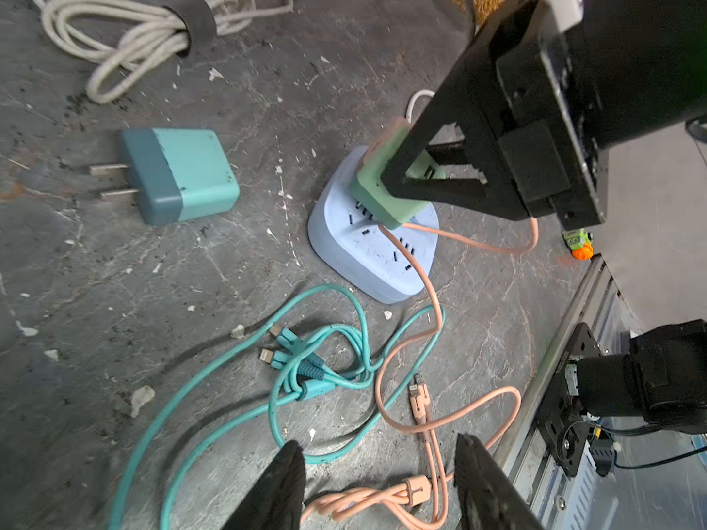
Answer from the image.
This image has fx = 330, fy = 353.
If I tell you to grab whichever is farther left in the image, which do you take, the green adapter at <393, 210> or the teal adapter at <180, 176>?
The teal adapter.

To line the green adapter at <393, 210> up horizontally with the teal adapter at <180, 176> in the image, which way should it slide, left or right?
Left.

